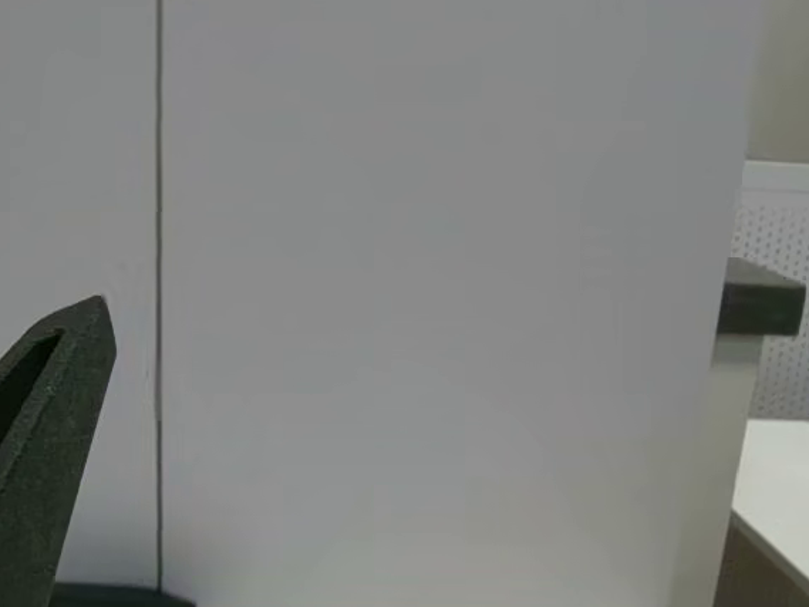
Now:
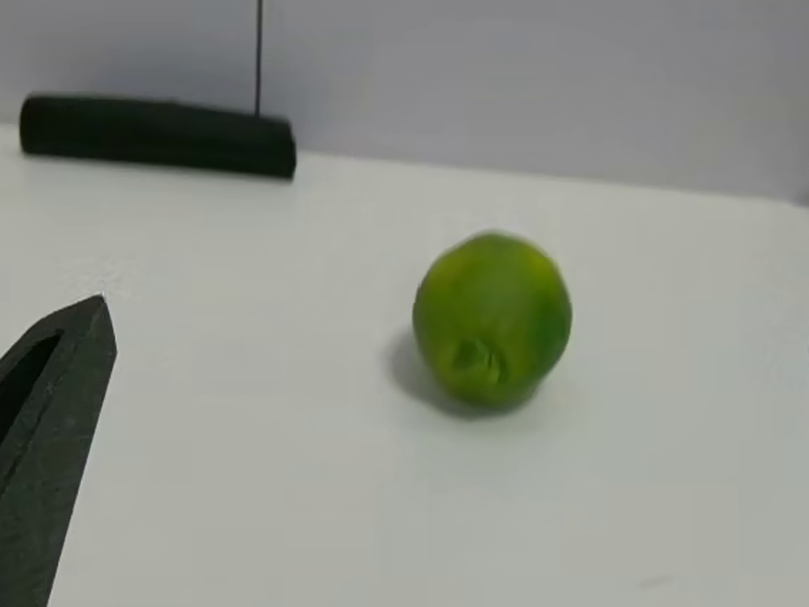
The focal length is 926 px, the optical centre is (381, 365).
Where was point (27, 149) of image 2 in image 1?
out of view
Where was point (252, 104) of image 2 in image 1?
[154, 581]
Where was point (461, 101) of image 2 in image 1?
[344, 563]
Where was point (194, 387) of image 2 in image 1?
out of view
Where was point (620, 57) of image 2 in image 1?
[480, 520]
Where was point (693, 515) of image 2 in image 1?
out of view
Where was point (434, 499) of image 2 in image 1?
out of view
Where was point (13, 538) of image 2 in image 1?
on the gripper
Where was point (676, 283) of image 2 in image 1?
out of view
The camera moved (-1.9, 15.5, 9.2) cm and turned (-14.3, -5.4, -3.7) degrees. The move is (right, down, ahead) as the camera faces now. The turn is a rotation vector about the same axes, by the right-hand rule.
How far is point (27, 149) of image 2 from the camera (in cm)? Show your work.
Match in image 1: out of view, so can't triangulate
Depth by eye: about 60.8 cm
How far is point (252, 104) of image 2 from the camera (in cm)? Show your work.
Match in image 1: (154, 581)
Lens distortion: small
Corrected for the turn = (154, 581) rotated by (14.3, 5.4, 3.7) degrees = (244, 333)
Shift in y = 333 - 104 = 229 px
Pixels from centre = 333 - 365 = -32 px
Depth = (focal length * move down - pixels from centre * move ahead) / shift = (926 * 15.5 - (-32) * 9.2) / 229 = (14353 - (-294.4)) / 229 = 14647.4 / 229 = 64.0 cm
